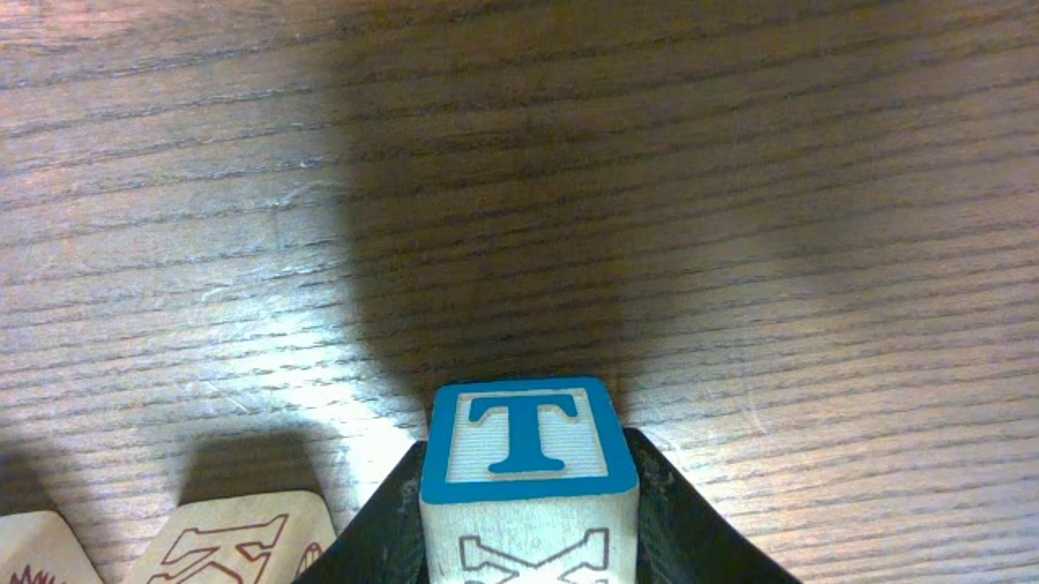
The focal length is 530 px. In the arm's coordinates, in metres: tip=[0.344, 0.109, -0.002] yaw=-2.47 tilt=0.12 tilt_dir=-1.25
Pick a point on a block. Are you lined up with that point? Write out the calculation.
Block: at (528, 502)
Going straight down, the gripper lands at: (511, 454)
Error right in the picture ~ 0.001 m
Error up in the picture ~ 0.014 m (as if seen from straight overhead; perspective puts the point's pixel below the landing spot)
Picture right, in the arm's axes = (cos(yaw), sin(yaw)) = (cos(-2.47), sin(-2.47)) = (-0.783, -0.622)
Picture up, in the arm's axes = (-sin(yaw), cos(yaw)) = (0.622, -0.783)
Move = error right * picture right + error up * picture up = 0.001 * (-0.783, -0.622) + 0.014 * (0.622, -0.783) = (0.008, -0.012) m
Goal = tip + move = (0.344, 0.109) + (0.008, -0.012) = (0.352, 0.097) m
Length of the move = sqrt(0.008**2 + (-0.012)**2) = 0.014 m
Lined up (within 0.02 m)? 0.014 < 0.02, so yes
